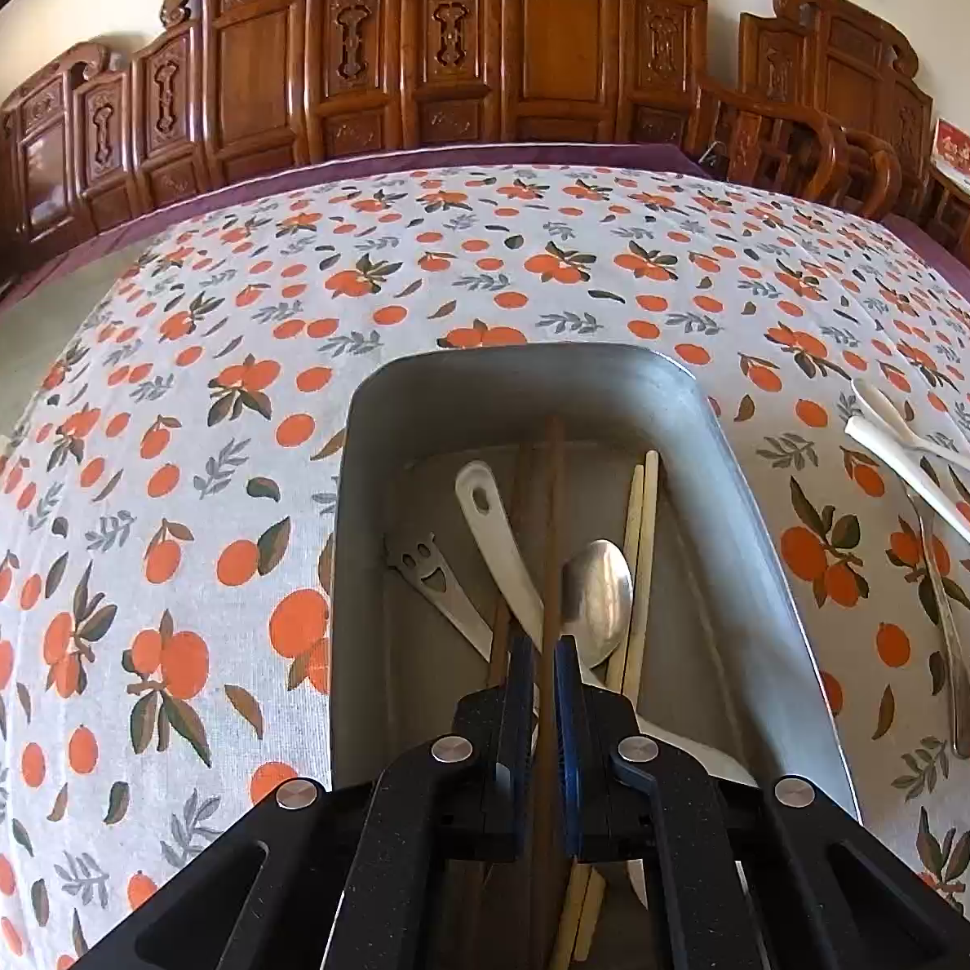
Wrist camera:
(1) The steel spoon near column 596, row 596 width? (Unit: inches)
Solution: 0.9 inches
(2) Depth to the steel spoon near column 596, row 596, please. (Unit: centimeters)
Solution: 16.1 centimeters
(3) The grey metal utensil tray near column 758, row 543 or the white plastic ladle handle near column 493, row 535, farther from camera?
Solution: the white plastic ladle handle
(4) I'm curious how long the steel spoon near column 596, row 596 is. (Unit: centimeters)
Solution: 4.3 centimeters
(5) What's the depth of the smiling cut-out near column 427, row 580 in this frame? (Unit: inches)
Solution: 7.1 inches
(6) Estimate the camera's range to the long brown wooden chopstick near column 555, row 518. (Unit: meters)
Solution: 0.193 meters
